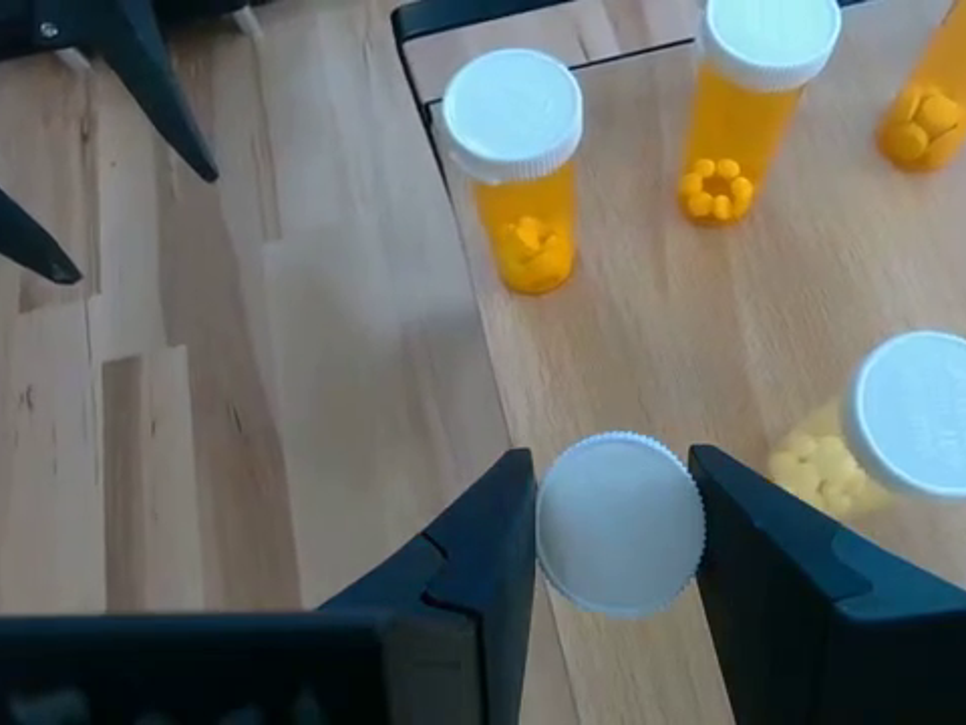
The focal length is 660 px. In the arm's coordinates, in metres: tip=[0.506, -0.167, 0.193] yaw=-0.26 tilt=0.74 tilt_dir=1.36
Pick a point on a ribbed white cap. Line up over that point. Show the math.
Ribbed white cap: pixel (620, 518)
Going straight down, the gripper lands at: (617, 475)
Offset right in the image ≈ 0.000 m
Offset up in the image ≈ -0.008 m
Image right, in the arm's axes = (cos(yaw), sin(yaw)) = (cos(-0.26), sin(-0.26)) = (0.966, -0.257)
Image up, in the arm's axes = (-sin(yaw), cos(yaw)) = (0.257, 0.966)
Move = offset right × image right + offset up × image up = 0.000 × (0.966, -0.257) + (-0.008) × (0.257, 0.966) = (-0.002, -0.008) m
Goal = tip + move = (0.506, -0.167) + (-0.002, -0.008) = (0.504, -0.175) m
Length of the move = √((-0.002)² + (-0.008)²) = 0.008 m
Already lined up (within 0.02 m)? 0.008 < 0.02, so yes
